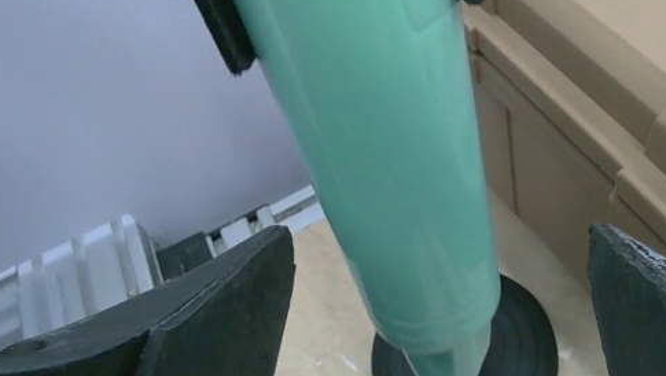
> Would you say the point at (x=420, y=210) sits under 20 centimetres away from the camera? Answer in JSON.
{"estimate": true}
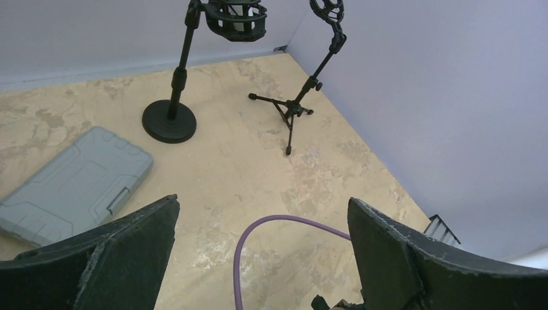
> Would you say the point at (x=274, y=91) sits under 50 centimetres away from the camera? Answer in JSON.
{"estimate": false}
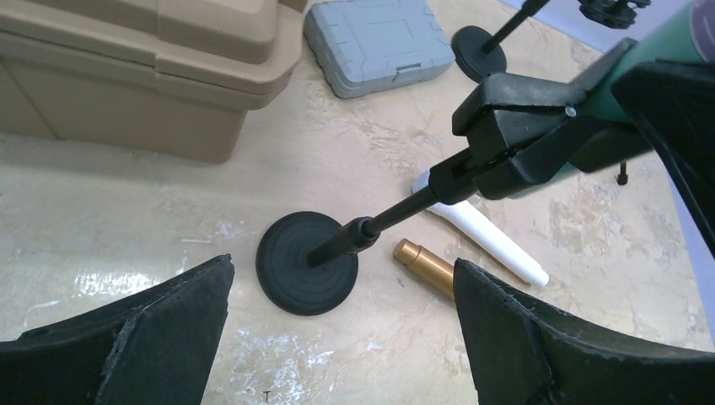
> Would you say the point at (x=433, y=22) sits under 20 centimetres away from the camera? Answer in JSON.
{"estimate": false}
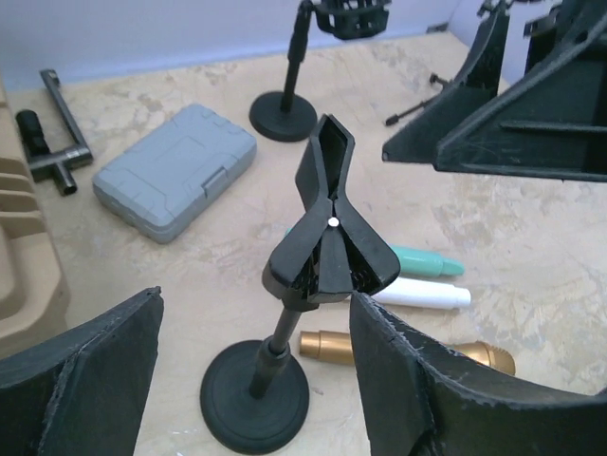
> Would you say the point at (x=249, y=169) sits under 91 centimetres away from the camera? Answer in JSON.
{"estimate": true}
